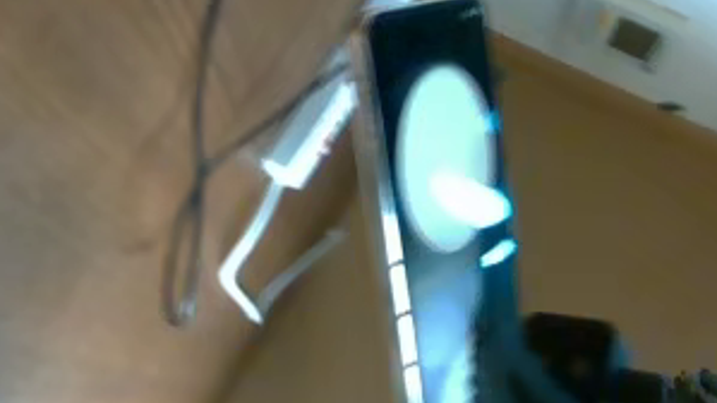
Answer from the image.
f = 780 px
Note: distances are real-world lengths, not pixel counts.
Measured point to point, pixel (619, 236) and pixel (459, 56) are 85 cm apart.
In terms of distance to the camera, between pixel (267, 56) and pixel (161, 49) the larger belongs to pixel (267, 56).
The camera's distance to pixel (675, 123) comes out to 107 cm.
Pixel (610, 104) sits 108 cm from the camera.
